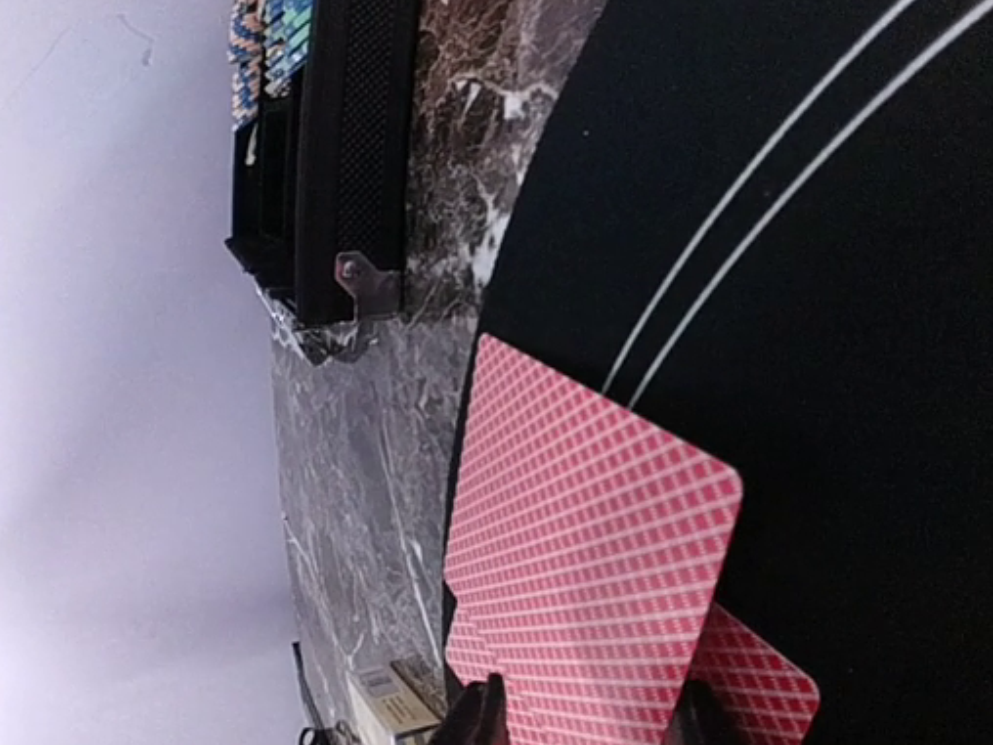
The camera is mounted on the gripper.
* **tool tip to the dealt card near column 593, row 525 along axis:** 2.3 cm.
